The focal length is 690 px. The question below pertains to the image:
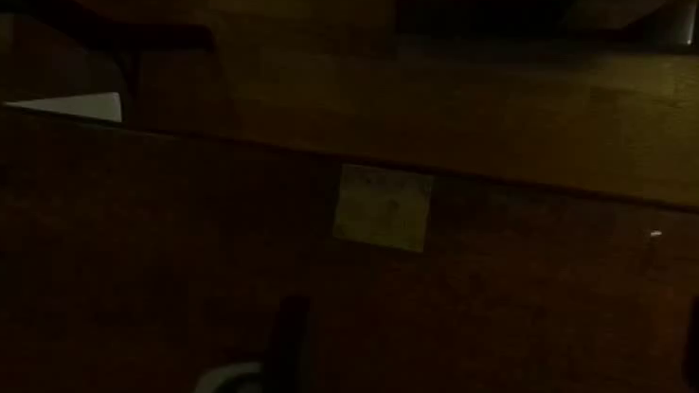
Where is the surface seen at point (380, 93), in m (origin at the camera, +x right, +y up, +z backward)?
(0.056, 0.184, -1.250)

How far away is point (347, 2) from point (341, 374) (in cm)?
80.9

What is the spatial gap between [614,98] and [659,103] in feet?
0.242

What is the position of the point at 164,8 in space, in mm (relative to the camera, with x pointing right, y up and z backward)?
(-342, 347, -1321)

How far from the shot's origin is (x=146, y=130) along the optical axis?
2.083 feet

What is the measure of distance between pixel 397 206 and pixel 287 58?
75.6cm

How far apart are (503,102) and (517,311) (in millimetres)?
696

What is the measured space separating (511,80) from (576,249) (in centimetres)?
69.3

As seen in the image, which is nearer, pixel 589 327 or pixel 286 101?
pixel 589 327

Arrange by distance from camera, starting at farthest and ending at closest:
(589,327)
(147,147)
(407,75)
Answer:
(407,75) → (147,147) → (589,327)

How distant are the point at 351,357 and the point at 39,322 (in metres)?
0.306

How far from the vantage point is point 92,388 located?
668 mm

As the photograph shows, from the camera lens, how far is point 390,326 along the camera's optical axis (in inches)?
23.56

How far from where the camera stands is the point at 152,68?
1.336 m

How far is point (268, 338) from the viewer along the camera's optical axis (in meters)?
0.623

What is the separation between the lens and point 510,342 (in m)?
0.578

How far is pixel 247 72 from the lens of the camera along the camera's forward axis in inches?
51.08

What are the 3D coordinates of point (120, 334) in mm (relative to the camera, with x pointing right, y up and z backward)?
(-214, -130, -654)

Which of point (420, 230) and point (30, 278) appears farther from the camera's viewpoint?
point (30, 278)

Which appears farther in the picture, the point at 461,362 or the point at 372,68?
the point at 372,68

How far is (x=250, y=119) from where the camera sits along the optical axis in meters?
1.306

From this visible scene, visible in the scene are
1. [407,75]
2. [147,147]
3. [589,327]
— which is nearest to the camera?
[589,327]

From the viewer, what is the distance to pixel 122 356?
0.656 meters
